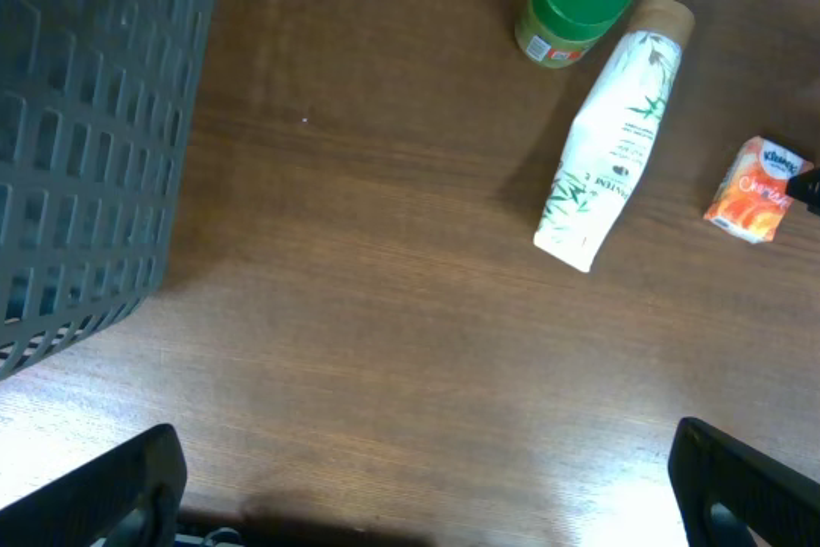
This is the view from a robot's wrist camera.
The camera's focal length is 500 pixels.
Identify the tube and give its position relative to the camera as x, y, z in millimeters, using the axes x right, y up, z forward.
(149, 130, 384)
